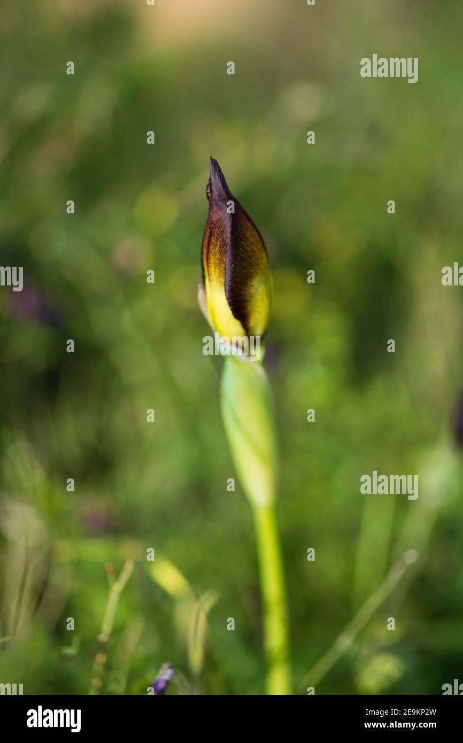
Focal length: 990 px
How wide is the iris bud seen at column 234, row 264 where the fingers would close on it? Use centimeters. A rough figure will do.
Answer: Close to 2 cm.
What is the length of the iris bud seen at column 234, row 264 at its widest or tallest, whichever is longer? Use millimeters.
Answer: close to 50 mm
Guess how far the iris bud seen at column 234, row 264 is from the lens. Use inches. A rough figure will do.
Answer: Roughly 11 in from the viewpoint.
